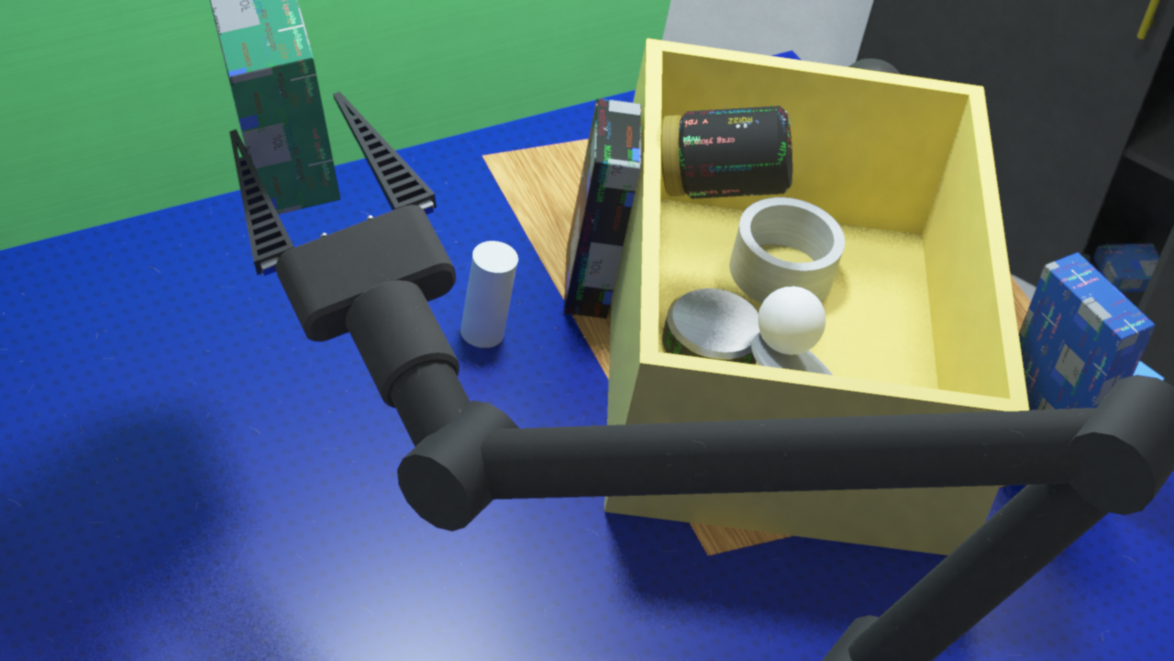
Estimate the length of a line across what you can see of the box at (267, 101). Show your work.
True span ≈ 5.9 cm
Endpoints: (235, 109), (318, 89)
Apparent span = √((318 − 235)² + (109 − 89)²) = 85 px
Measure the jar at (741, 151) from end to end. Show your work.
True span ≈ 10.7 cm
Endpoints: (661, 156), (791, 149)
Apparent span = √((791 − 661)² + (156 − 149)²) = 130 px
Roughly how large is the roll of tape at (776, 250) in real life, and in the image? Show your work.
True span ≈ 9.3 cm
Endpoints: (735, 239), (838, 267)
Apparent span = √((838 − 735)² + (267 − 239)²) = 107 px
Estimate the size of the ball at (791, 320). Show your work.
True span ≈ 5.6 cm
Endpoints: (758, 320), (825, 320)
Apparent span = 825 − 758 = 67 px
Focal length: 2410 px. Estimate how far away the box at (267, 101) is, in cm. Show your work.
Depth = focal length × true span / apparent span = 2410 × 5.9 / 85 = 167.3 cm
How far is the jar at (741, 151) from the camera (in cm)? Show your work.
Depth = focal length × true span / apparent span = 2410 × 10.7 / 130 = 198.4 cm
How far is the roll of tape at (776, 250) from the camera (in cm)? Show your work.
Depth = focal length × true span / apparent span = 2410 × 9.3 / 107 = 209.5 cm
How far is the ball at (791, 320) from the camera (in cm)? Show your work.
Depth = focal length × true span / apparent span = 2410 × 5.6 / 67 = 201.4 cm
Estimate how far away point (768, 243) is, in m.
2.180
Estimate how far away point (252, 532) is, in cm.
185.2
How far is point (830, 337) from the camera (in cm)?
210.5
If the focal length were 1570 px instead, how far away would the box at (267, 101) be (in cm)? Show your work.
Depth = focal length × true span / apparent span = 1570 × 5.9 / 85 = 109.0 cm
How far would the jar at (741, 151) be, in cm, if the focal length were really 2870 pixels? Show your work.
Depth = focal length × true span / apparent span = 2870 × 10.7 / 130 = 236.2 cm
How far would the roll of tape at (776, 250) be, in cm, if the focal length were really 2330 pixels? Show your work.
Depth = focal length × true span / apparent span = 2330 × 9.3 / 107 = 202.5 cm
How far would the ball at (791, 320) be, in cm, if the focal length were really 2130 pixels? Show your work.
Depth = focal length × true span / apparent span = 2130 × 5.6 / 67 = 178.0 cm
